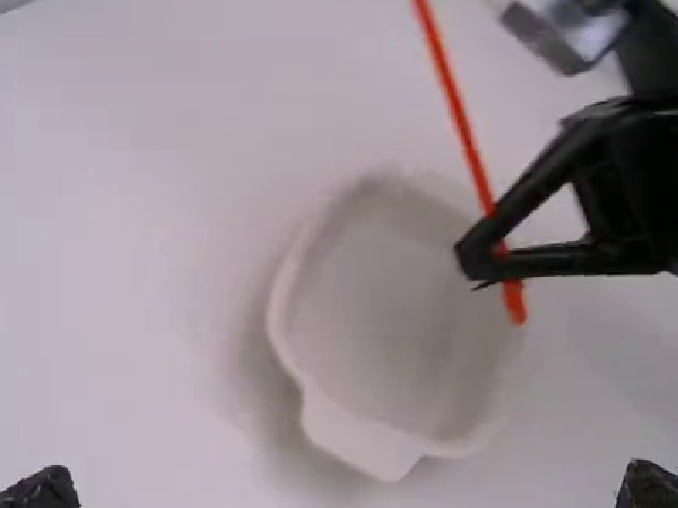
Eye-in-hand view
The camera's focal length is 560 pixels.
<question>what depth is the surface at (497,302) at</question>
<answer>~38.7 centimetres.</answer>
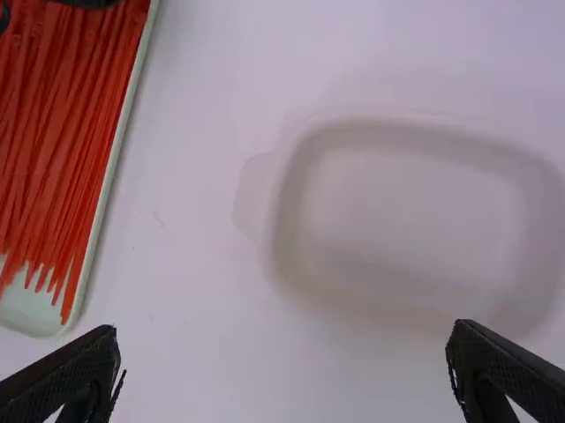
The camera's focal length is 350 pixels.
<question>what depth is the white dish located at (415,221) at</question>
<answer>~25.7 centimetres.</answer>
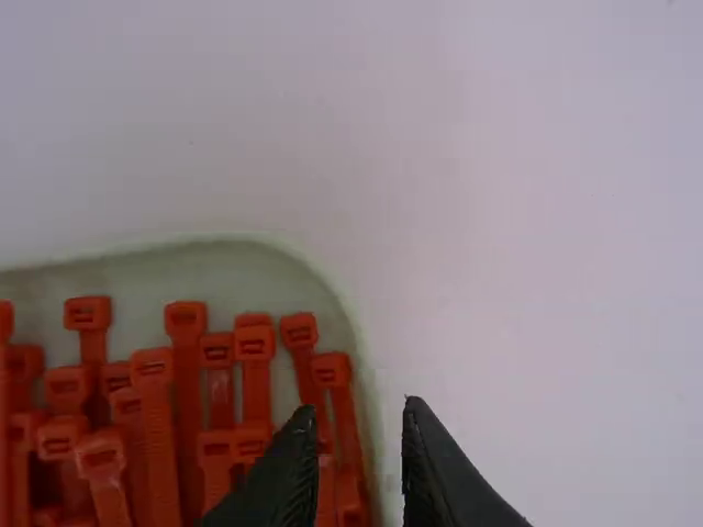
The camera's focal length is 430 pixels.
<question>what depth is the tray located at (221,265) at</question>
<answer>~11.1 centimetres.</answer>
